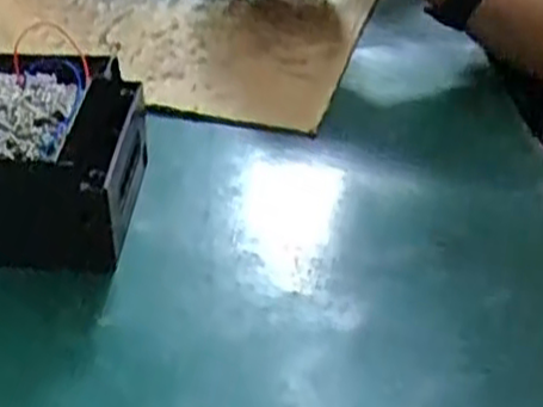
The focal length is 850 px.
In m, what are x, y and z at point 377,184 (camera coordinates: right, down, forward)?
(0.070, -0.013, 0.572)

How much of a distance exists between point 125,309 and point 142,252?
48 millimetres

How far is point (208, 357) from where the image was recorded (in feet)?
1.398

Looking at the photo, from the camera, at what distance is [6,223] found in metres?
0.472

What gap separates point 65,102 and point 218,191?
0.115m

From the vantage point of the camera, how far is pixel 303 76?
0.691 meters

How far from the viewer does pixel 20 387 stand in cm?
41.3

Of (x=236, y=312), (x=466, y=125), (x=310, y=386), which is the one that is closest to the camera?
(x=310, y=386)

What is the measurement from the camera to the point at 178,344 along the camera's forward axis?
0.430 m

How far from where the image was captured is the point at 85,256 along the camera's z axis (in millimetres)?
470

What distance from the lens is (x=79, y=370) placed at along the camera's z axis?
419 mm

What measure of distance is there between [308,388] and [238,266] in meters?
0.099

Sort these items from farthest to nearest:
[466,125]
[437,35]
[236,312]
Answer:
[437,35], [466,125], [236,312]

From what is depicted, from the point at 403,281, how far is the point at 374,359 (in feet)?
0.218

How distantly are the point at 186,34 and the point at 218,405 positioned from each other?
0.443m

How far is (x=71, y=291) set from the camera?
0.460 meters

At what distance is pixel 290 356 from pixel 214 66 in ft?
1.150

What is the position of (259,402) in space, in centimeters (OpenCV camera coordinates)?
(-0.6, 9.4, 40.5)

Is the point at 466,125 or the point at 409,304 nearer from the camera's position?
the point at 409,304

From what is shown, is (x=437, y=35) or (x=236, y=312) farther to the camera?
(x=437, y=35)

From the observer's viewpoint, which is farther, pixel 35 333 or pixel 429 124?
pixel 429 124

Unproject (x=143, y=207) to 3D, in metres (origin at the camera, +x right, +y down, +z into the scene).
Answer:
(-0.079, 0.002, 0.524)

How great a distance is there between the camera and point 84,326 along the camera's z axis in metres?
0.440
